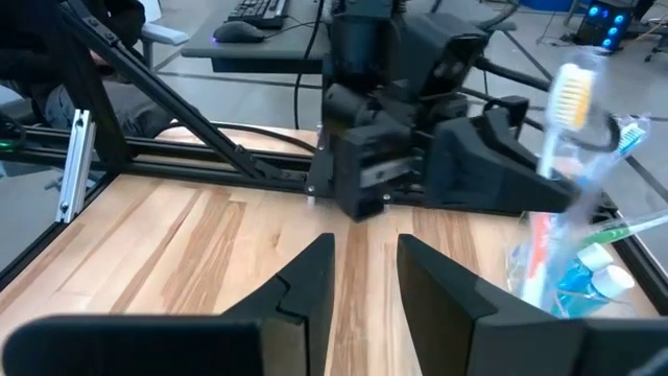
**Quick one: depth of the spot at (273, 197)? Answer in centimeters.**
roughly 50.0 centimeters

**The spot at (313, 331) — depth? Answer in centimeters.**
roughly 6.6 centimeters

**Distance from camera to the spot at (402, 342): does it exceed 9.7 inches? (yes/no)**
yes

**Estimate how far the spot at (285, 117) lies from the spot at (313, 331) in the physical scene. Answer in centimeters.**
roughly 239.1 centimeters

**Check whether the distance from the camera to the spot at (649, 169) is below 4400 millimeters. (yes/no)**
yes

